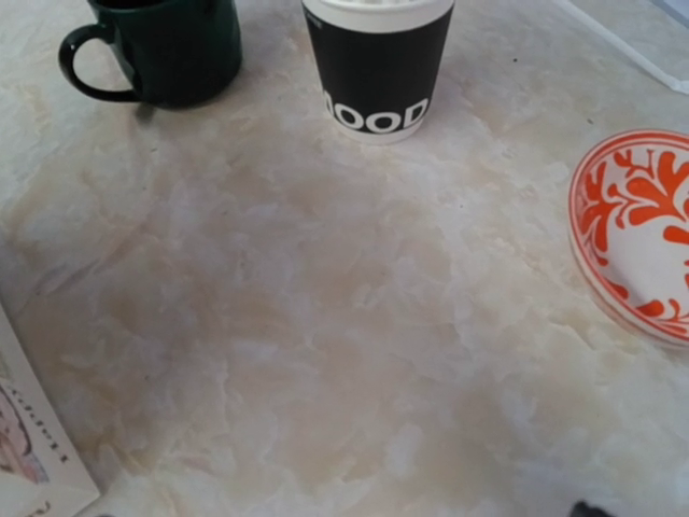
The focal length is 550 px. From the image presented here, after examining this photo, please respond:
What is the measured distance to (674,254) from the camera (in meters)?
0.265

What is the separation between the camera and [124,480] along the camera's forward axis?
24.1 cm

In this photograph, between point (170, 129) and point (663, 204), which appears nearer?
point (663, 204)

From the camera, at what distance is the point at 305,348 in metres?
0.270

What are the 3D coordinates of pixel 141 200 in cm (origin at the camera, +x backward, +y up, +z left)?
(-32.0, 3.5, 11.9)

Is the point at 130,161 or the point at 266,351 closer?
the point at 266,351

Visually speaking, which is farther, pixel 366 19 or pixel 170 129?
pixel 170 129

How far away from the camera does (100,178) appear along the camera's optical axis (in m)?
0.331

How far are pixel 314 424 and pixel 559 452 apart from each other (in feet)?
0.378

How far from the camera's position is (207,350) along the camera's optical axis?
27.2cm

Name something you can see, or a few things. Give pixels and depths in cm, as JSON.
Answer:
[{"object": "straw cup", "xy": [377, 67], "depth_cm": 26.9}]

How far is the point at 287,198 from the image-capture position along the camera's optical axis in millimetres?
314

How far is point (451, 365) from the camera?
0.857 feet

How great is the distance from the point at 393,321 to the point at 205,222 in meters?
0.122

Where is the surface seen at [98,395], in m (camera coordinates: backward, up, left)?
(-0.262, -0.070, 0.123)

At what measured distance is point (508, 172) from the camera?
315mm

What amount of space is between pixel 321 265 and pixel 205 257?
2.55 inches

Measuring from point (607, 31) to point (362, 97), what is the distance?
0.226m
